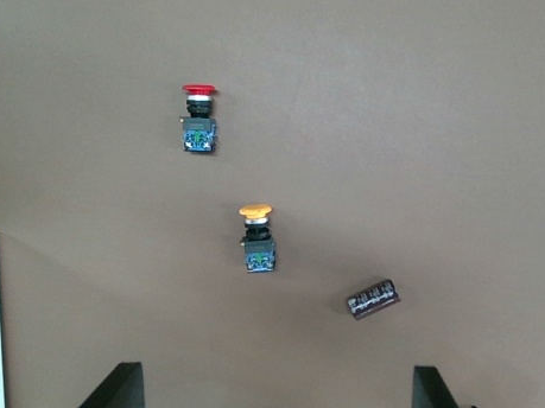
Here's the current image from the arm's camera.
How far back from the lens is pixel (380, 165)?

56.1cm.

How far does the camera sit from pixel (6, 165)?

61.1cm.

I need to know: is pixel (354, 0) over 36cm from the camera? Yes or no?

Yes.

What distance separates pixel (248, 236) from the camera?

56.9cm.

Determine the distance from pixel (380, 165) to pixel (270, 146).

13.9cm.

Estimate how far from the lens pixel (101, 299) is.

61.9cm.

